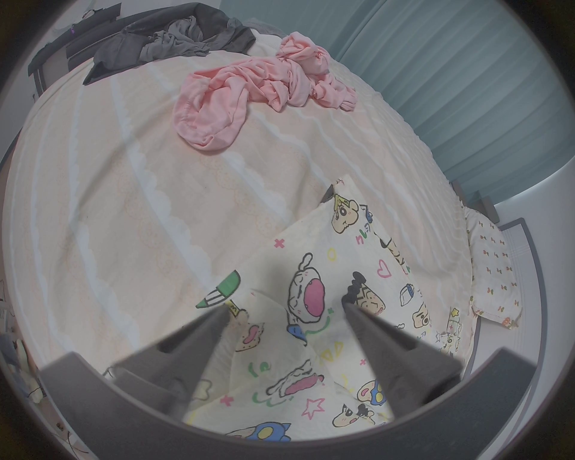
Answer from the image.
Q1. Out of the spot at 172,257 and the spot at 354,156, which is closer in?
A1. The spot at 172,257, by the look of it.

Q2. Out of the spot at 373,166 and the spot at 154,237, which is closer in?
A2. The spot at 154,237, by the look of it.

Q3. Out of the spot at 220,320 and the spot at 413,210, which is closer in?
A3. The spot at 220,320, by the look of it.

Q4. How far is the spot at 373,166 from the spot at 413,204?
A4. It comes to 112 mm.

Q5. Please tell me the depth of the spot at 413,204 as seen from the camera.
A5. Its depth is about 245 mm.

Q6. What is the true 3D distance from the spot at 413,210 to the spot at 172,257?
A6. Around 356 mm, point to point.

